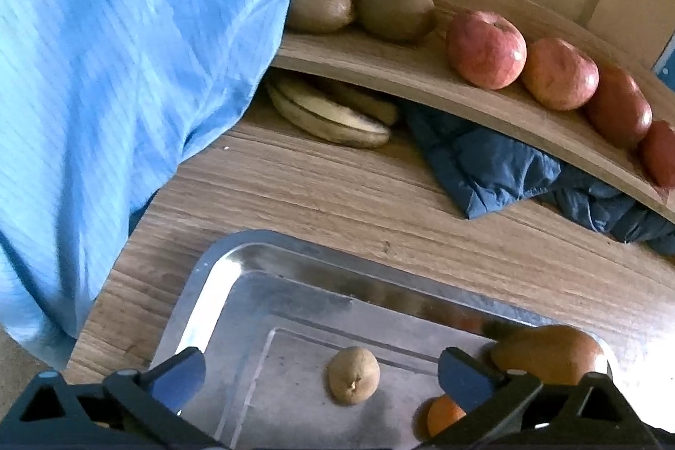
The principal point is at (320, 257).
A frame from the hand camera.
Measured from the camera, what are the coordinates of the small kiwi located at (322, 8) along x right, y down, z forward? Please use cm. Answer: (0.0, -19.2, 22.6)
